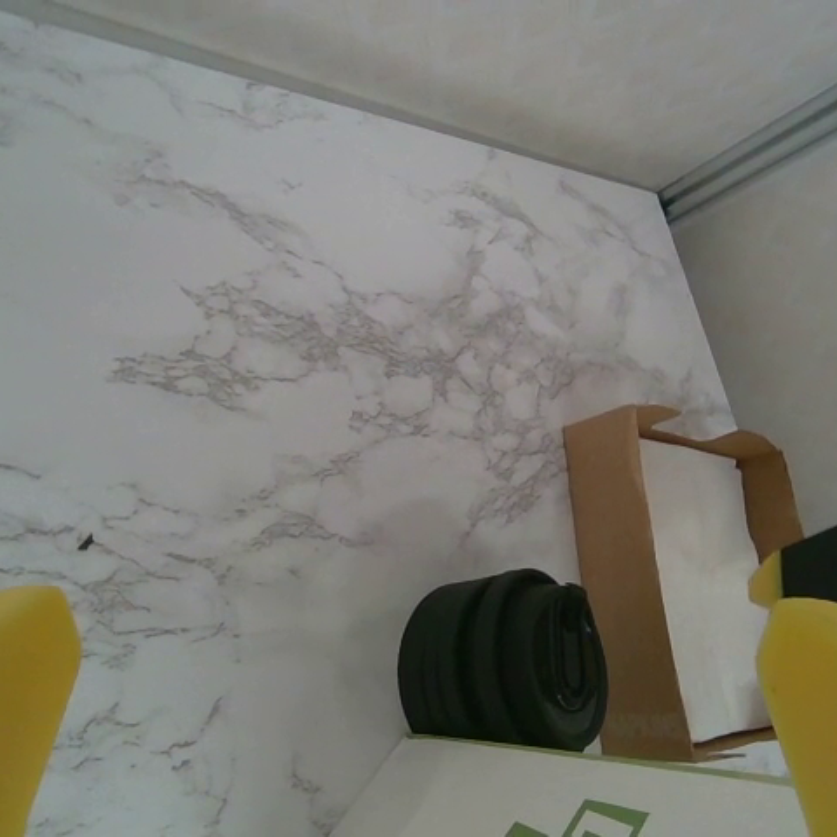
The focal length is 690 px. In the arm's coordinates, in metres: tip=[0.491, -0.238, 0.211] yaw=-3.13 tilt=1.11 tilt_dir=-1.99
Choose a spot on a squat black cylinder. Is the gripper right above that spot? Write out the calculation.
Squat black cylinder: at (503, 661)
Where the gripper would land: (57, 682)
Offset right in the picture ≈ 0.157 m
Offset up in the picture ≈ 0.014 m
Picture right, in the arm's axes = (cos(yaw), sin(yaw)) = (cos(-3.13), sin(-3.13)) = (-1.000, -0.012)
Picture up, in the arm's axes = (-sin(yaw), cos(yaw)) = (0.012, -1.000)
Move = offset right × picture right + offset up × picture up = 0.157 × (-1.000, -0.012) + 0.014 × (0.012, -1.000) = (-0.157, -0.016) m
New position = tip + move = (0.491, -0.238) + (-0.157, -0.016) = (0.334, -0.254) m
Distance to move = √((-0.157)² + (-0.016)²) = 0.158 m
Lined up (within 0.02 m)? 0.158 ≥ 0.02, so no
